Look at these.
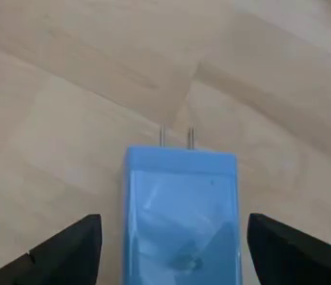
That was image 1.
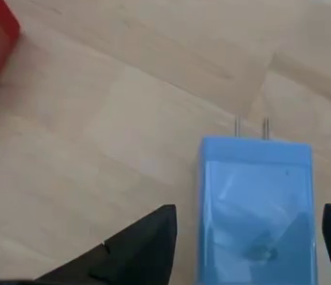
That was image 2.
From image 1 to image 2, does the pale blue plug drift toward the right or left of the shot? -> right
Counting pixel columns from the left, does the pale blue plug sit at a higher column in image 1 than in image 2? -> no
